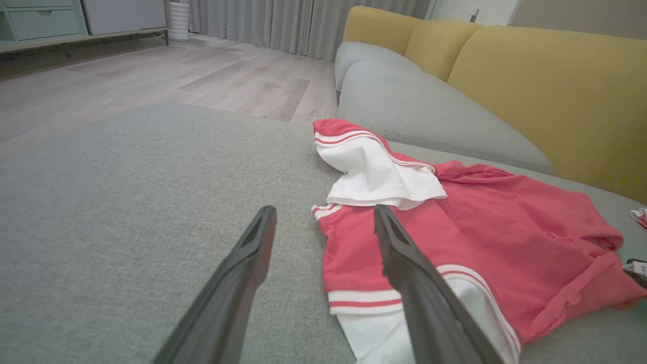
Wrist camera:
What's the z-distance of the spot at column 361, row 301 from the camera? 17 cm
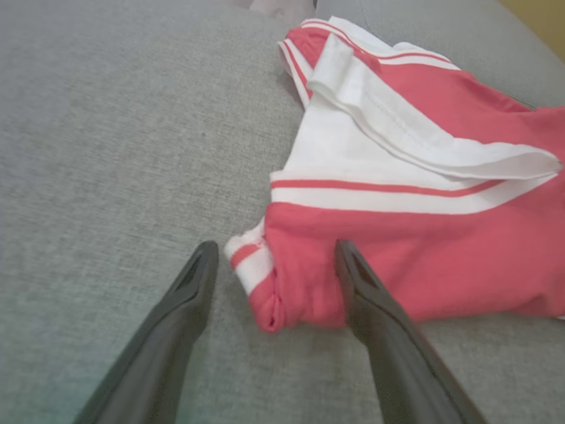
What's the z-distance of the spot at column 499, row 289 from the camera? 11 cm
